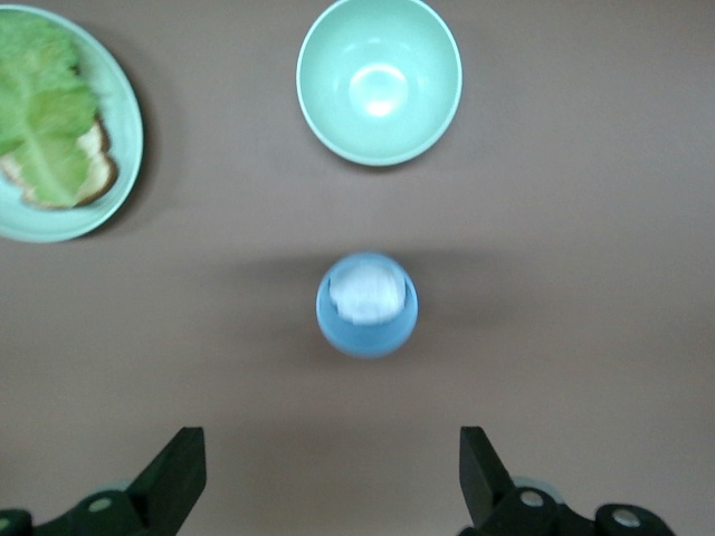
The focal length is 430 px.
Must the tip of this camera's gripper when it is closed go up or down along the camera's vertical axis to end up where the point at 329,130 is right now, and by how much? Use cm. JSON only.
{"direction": "up", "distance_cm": 18.5}

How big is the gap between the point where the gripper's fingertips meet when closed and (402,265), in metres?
0.282

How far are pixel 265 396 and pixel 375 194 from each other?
9.47 inches

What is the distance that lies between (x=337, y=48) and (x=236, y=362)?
317 millimetres

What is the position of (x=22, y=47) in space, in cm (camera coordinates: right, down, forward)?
(-28.3, -18.8, 36.0)

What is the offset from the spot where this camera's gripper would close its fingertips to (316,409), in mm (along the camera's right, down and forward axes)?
(-37, 84, 298)

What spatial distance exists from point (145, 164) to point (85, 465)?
336 mm

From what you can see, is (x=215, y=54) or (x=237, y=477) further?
(x=237, y=477)

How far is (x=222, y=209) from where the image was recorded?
418mm

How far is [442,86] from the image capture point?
36.7 cm

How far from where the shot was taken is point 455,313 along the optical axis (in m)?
0.442

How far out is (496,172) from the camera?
1.358 ft

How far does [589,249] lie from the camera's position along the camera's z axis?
1.410 ft

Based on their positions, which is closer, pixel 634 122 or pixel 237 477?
pixel 634 122

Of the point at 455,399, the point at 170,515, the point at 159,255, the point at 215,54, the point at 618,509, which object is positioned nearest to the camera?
the point at 618,509

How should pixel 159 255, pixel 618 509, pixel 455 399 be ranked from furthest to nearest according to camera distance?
1. pixel 455 399
2. pixel 159 255
3. pixel 618 509

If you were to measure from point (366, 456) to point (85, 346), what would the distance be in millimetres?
319

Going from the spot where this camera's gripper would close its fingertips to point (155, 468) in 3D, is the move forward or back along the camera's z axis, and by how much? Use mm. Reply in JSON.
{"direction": "back", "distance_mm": 44}

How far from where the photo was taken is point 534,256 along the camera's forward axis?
0.431 m

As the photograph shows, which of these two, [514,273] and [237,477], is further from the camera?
[237,477]

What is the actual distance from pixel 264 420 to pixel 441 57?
15.52 inches

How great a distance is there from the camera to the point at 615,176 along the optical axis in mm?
415

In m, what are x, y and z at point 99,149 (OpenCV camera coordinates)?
(-0.238, -0.113, 0.392)

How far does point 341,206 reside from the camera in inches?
16.51

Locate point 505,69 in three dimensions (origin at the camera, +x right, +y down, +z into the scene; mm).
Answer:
(133, -187, 395)

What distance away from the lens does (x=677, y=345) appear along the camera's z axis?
1.479 feet

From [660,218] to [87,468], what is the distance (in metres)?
0.658
